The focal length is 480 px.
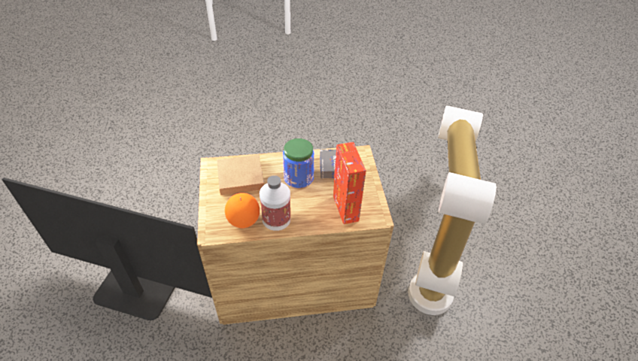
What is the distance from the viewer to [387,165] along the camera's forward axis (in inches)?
73.42

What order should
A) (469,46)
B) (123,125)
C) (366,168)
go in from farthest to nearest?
(469,46)
(123,125)
(366,168)

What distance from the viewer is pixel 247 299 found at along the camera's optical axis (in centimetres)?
131.7

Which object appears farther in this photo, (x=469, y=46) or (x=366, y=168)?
(x=469, y=46)

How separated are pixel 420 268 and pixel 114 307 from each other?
0.906 metres

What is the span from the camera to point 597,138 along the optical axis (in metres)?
2.001

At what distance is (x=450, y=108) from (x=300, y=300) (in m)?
0.731

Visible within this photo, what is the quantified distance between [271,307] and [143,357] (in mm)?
379

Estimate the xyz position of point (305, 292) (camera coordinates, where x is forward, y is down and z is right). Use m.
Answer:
(1.330, 0.310, -0.039)

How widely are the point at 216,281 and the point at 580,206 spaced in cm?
133.2

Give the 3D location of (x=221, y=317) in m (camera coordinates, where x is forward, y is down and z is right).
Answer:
(1.370, 0.391, -0.279)

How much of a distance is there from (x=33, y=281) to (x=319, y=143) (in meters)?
1.100

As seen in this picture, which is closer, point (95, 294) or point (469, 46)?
point (95, 294)

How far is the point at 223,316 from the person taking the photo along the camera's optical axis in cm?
136.8

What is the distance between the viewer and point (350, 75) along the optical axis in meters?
2.260

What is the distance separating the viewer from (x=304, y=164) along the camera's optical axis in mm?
1168

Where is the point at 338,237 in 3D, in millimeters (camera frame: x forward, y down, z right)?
(1157, 137, 46)

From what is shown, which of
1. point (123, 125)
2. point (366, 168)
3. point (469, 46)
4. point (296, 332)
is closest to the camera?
point (366, 168)

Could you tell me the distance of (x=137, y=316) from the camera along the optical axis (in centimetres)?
140.8

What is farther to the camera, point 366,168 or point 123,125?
point 123,125

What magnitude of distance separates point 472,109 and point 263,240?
1.352 meters

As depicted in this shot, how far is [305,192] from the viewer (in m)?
1.227

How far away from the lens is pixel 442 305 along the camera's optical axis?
4.674ft
